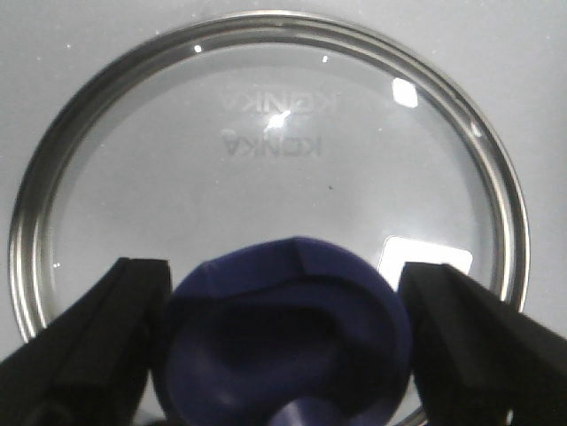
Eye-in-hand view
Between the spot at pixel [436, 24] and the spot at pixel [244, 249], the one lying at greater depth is the spot at pixel [436, 24].
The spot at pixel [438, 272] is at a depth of 10.6cm.
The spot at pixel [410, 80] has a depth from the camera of 14.9cm.
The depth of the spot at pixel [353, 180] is 15.5cm.
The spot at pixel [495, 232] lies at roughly 15.8cm from the camera.
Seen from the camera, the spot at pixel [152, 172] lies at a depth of 15.1cm.
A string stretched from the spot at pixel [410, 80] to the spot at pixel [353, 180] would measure 3.9cm.
